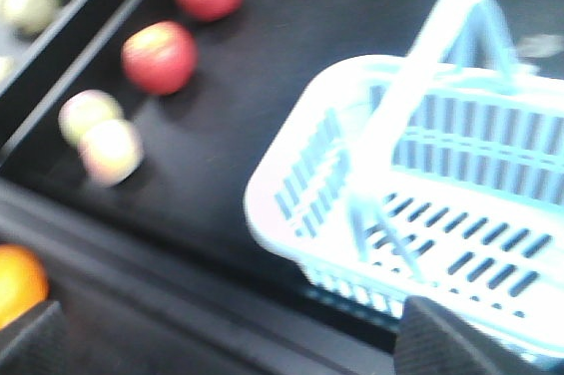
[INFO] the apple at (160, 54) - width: 10.6 cm
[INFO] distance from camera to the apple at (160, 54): 68.4 cm
